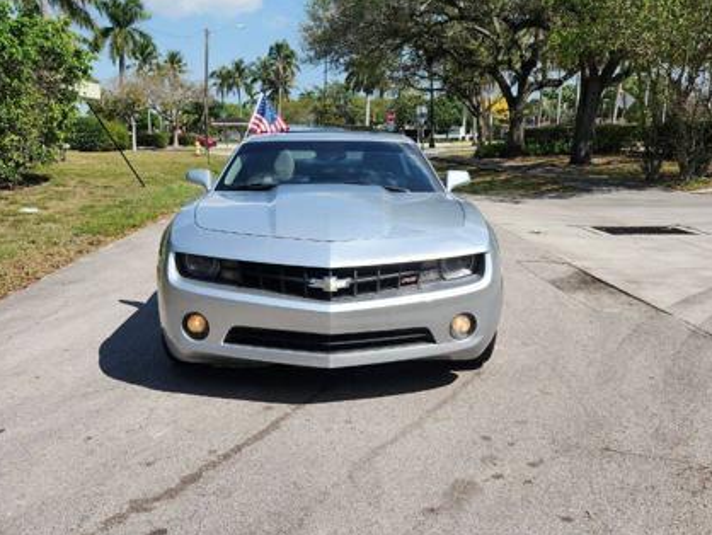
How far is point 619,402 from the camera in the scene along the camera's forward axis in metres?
3.94

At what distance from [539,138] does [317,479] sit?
35.0m

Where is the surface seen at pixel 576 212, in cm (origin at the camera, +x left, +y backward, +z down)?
(-429, -1379, -109)

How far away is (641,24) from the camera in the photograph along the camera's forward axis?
1483 centimetres

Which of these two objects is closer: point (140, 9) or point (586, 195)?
point (586, 195)

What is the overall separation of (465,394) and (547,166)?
24154 millimetres

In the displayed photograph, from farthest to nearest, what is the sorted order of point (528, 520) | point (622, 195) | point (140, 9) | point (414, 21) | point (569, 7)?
point (140, 9), point (414, 21), point (569, 7), point (622, 195), point (528, 520)

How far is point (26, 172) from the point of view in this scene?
18639mm

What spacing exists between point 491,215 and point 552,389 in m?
9.51

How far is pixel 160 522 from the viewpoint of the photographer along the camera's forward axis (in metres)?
2.70

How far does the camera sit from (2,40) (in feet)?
44.9

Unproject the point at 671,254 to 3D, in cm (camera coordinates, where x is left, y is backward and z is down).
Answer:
(-383, -867, -16)

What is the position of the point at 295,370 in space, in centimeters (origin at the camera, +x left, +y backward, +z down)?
(37, -426, 63)

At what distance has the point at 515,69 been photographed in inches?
1253

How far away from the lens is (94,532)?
263cm

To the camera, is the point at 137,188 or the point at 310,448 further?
the point at 137,188

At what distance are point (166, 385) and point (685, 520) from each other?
2.70m

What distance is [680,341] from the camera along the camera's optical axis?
5.07 m

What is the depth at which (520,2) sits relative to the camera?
25237 millimetres

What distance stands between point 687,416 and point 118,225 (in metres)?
9.00

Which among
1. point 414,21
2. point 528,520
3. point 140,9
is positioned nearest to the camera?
point 528,520

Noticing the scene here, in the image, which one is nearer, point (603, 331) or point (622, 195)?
point (603, 331)

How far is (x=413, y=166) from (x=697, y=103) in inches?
591
